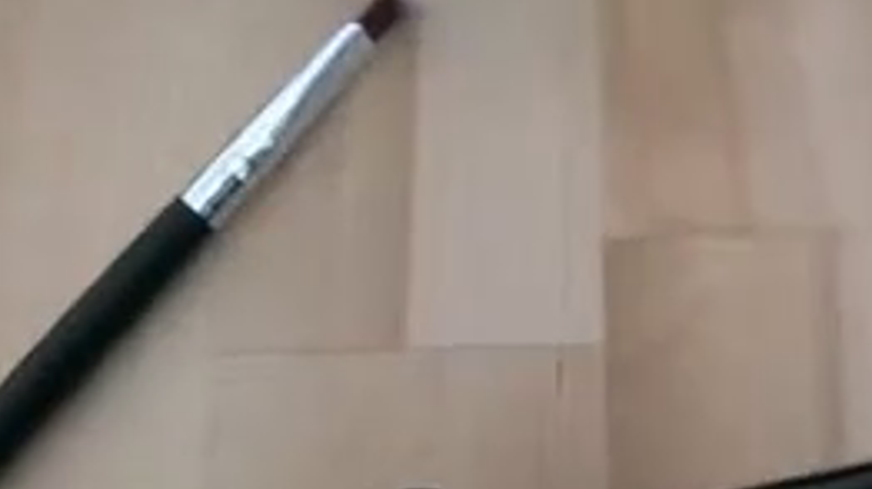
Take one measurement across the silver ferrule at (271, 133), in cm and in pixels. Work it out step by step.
Physical size ≈ 3.1 cm
Endpoints: (197, 212), (365, 36)
Apparent size = sqrt((365 - 197)^2 + (212 - 36)^2) = 243 px
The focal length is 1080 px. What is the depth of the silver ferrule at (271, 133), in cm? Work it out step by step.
Distance = focal length * physical size / apparent size = 1080 * 3.1 / 243 = 13.8 cm
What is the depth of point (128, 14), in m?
0.142
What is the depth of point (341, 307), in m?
0.128
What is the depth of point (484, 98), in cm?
13.4
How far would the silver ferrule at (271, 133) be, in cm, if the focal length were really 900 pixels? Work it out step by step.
Distance = focal length * physical size / apparent size = 900 * 3.1 / 243 = 11.5 cm
